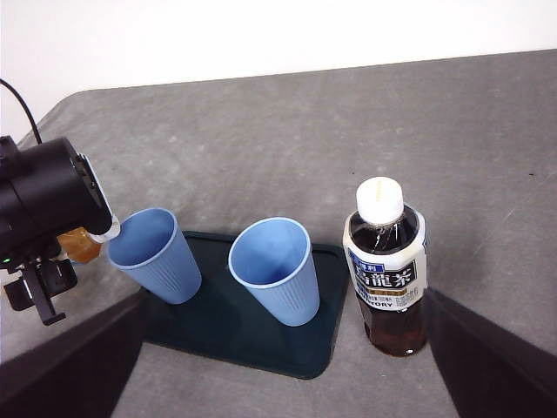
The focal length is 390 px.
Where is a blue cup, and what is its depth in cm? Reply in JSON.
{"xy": [169, 280], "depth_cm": 44.5}
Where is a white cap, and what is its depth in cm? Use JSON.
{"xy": [379, 193], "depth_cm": 26.4}
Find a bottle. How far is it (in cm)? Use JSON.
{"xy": [384, 239], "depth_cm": 27.3}
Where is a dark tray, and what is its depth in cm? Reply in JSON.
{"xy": [221, 324], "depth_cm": 45.4}
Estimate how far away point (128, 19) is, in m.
0.79
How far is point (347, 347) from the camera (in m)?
0.41
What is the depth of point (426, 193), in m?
0.51
